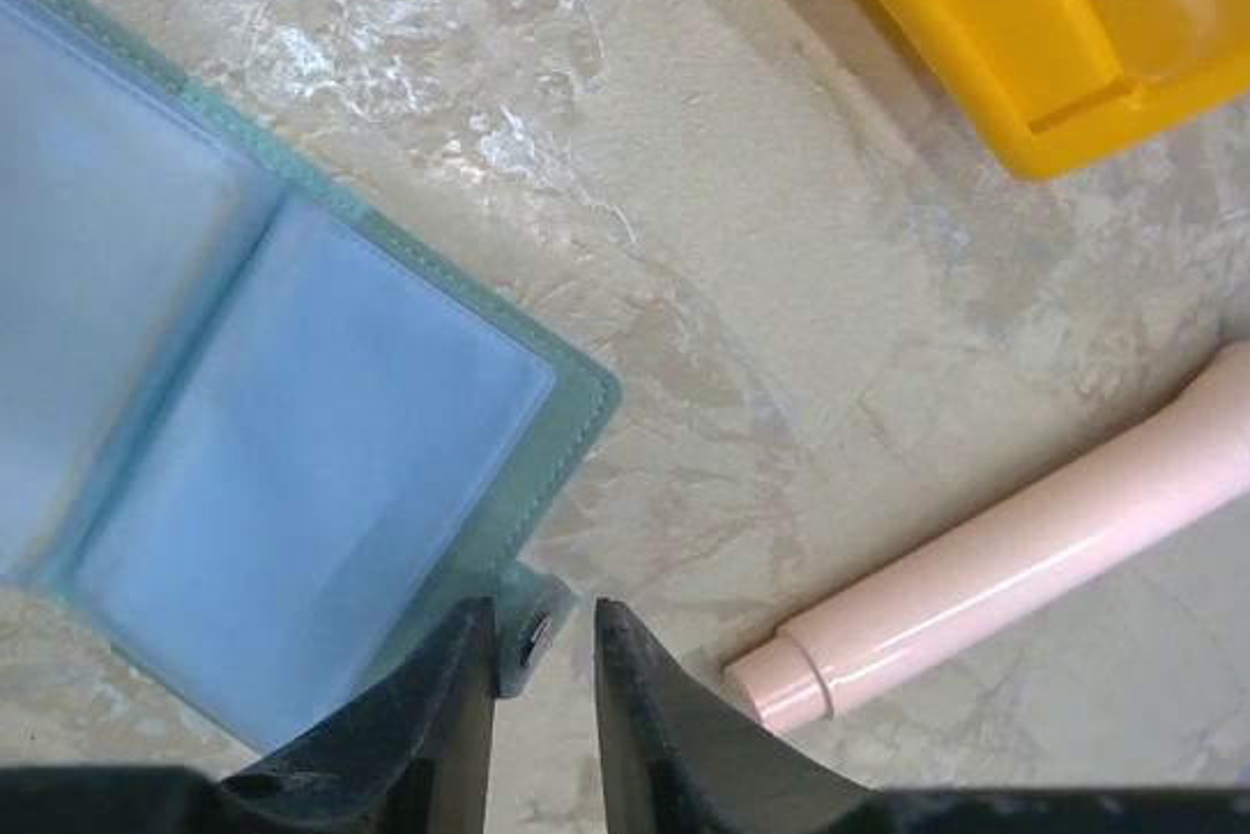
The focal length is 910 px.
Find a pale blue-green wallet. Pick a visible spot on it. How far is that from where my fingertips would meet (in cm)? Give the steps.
Where the fingertips would meet: pixel (543, 623), depth ≈ 14.9 cm
Pale blue-green wallet: pixel (127, 367), depth ≈ 16.3 cm
Ahead = object depth - fingertip depth = 16.3 - 14.9 = 1.4 cm
Right of the fingertips ≈ -7.6 cm
Down from the fingertips ≈ -4.4 cm
Total distance = √(ahead² + right² + down²) = √(1.4² + (-7.6)² + (-4.4)²) = 8.9 cm
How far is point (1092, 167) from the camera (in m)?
0.251
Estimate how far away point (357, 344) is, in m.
0.158
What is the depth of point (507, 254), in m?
0.197
